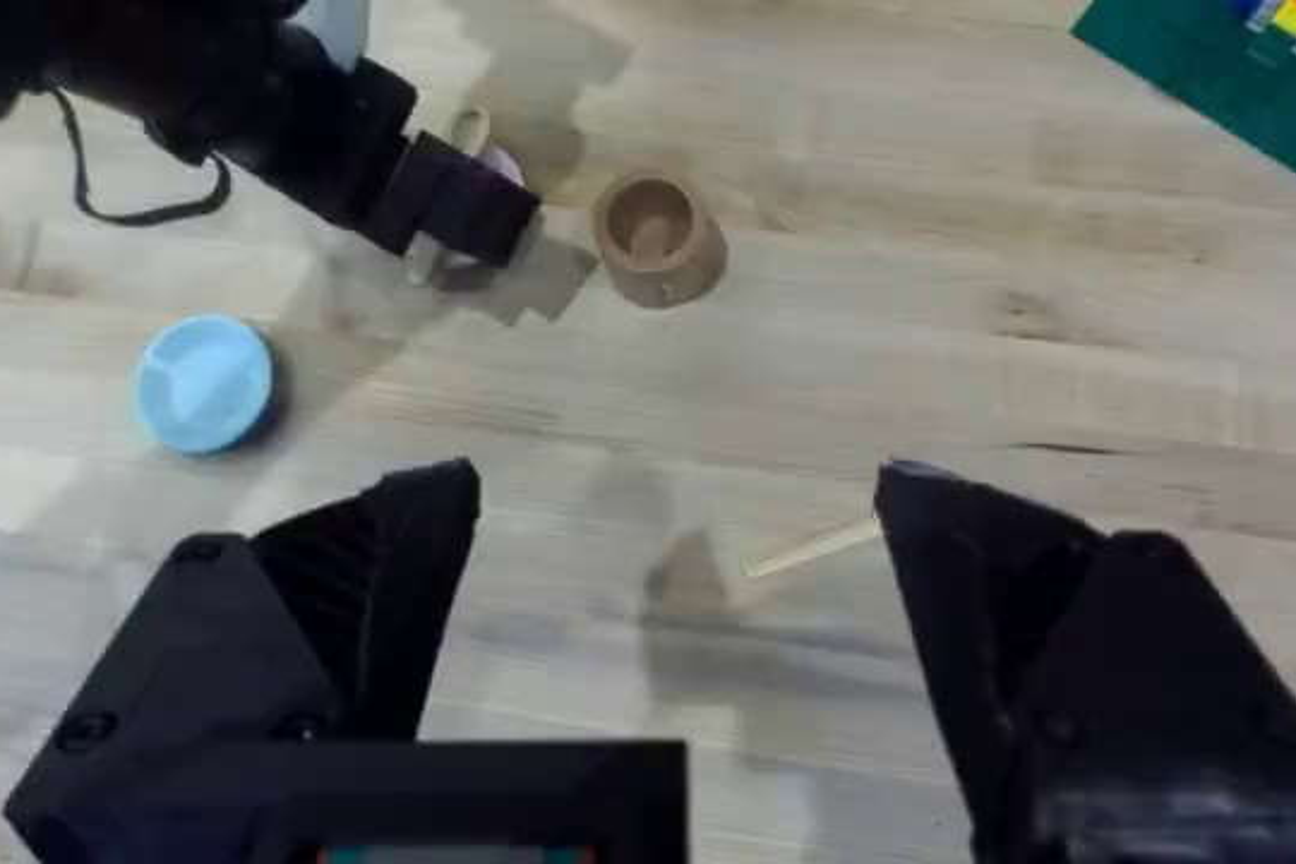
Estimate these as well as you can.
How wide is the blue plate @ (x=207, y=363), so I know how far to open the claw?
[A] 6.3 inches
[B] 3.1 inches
[B] 3.1 inches

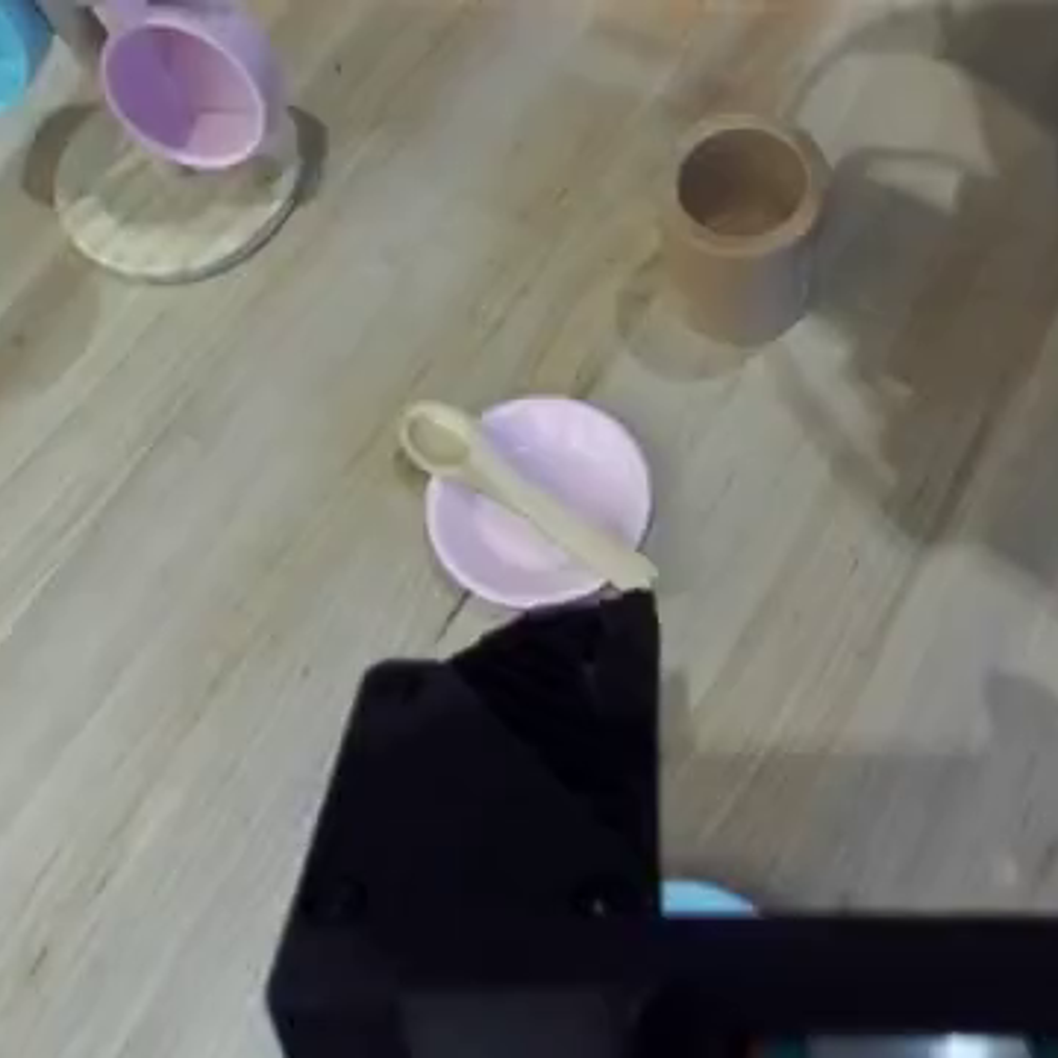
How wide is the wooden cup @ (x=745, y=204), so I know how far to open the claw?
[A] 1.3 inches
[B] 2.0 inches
[B] 2.0 inches

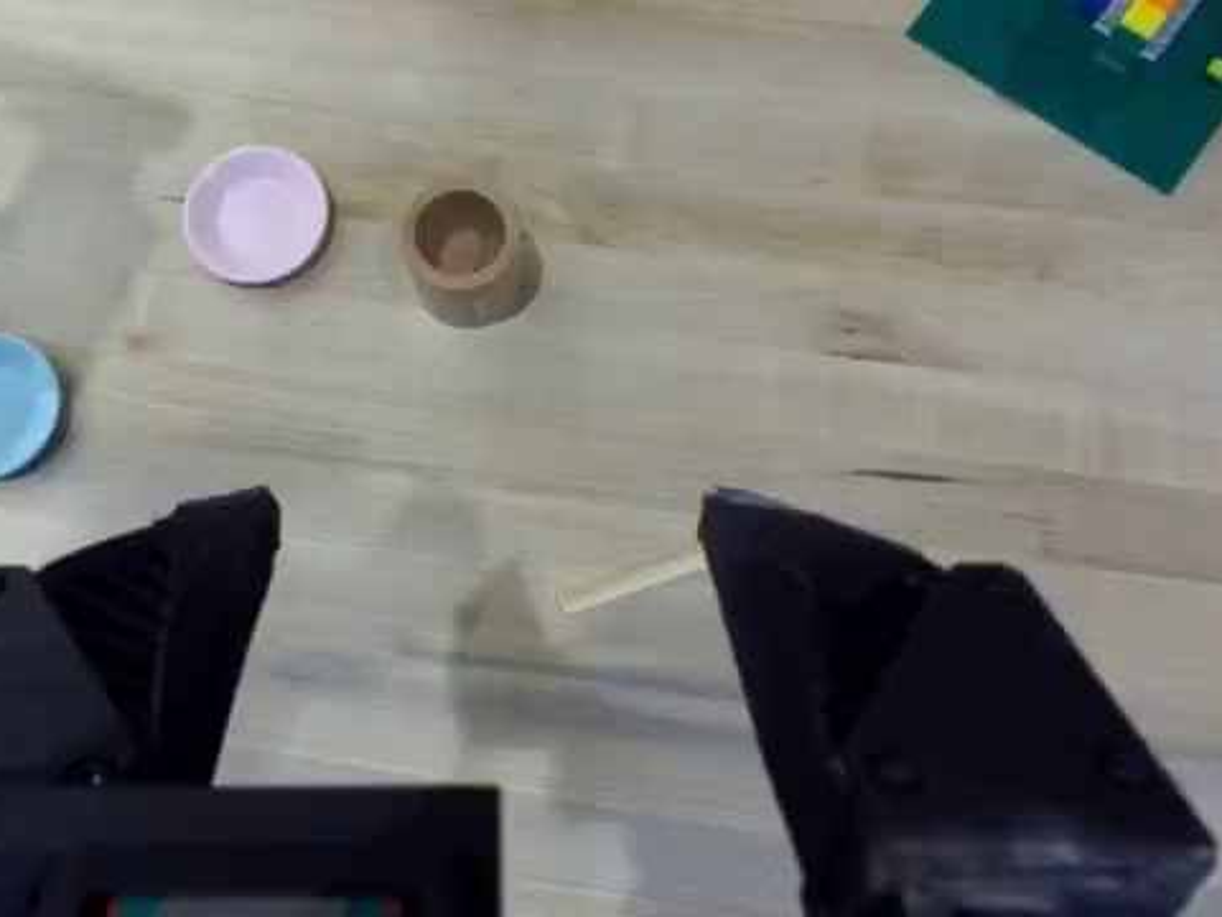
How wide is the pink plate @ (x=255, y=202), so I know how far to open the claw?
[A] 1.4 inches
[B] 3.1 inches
[B] 3.1 inches

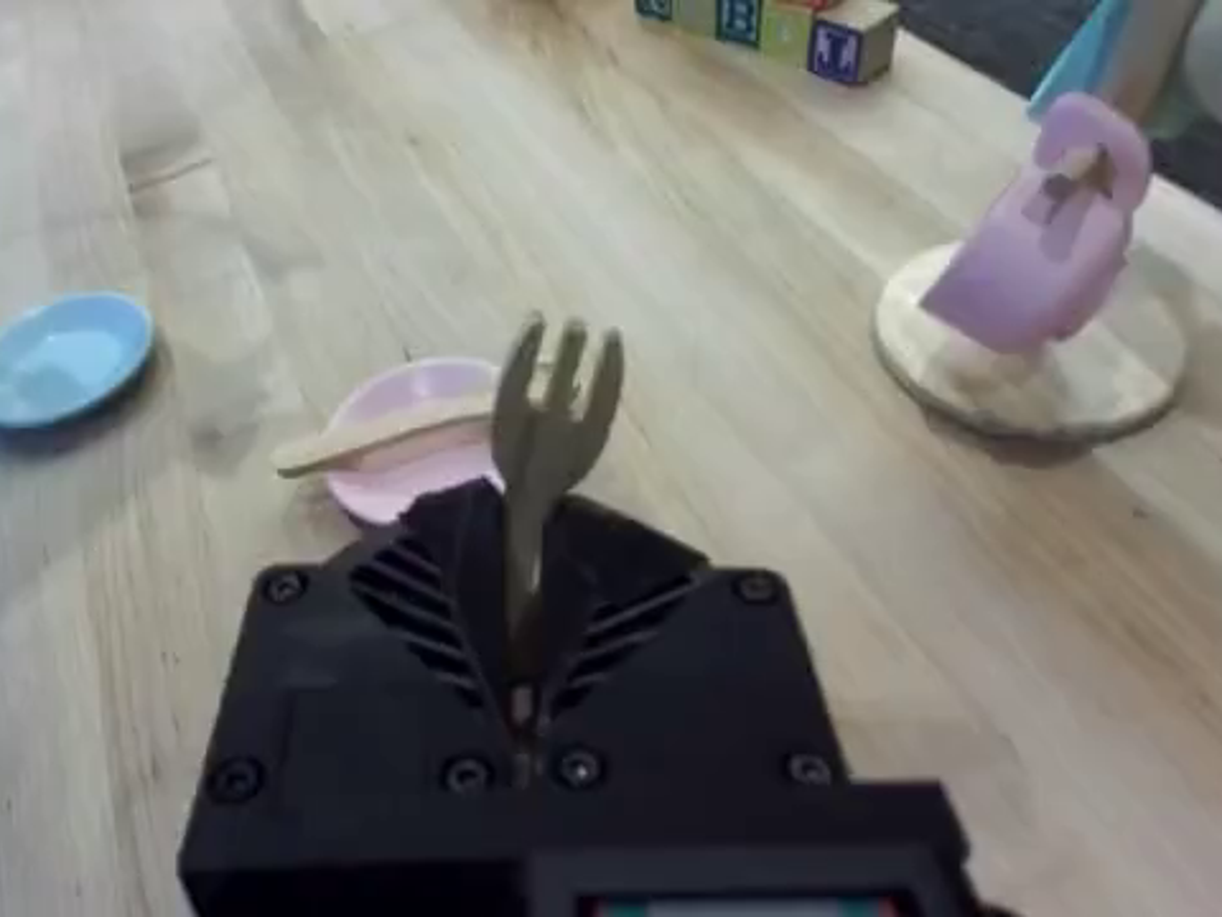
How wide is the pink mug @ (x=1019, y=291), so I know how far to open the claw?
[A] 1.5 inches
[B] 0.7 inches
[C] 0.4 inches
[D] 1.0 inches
[A] 1.5 inches

